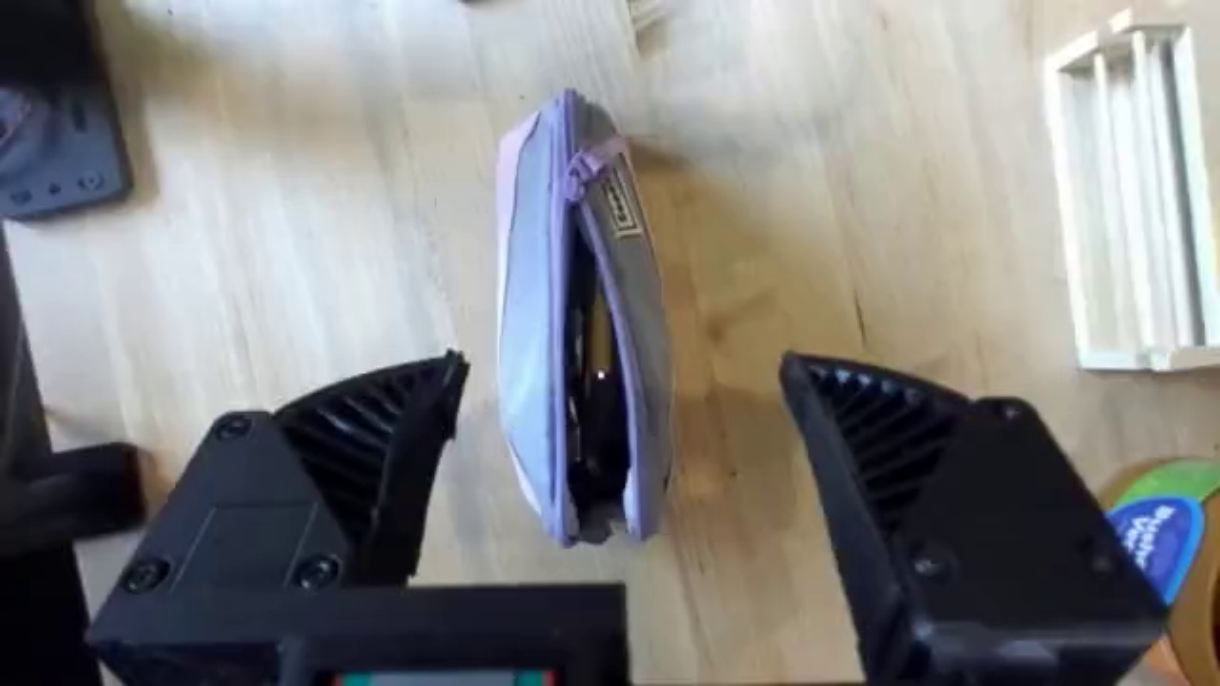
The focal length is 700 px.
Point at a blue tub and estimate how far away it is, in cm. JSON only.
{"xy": [1163, 536], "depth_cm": 34.4}
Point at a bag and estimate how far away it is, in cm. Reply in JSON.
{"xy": [582, 324], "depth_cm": 30.5}
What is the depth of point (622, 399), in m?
0.30
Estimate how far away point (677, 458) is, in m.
0.39
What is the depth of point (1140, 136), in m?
0.39
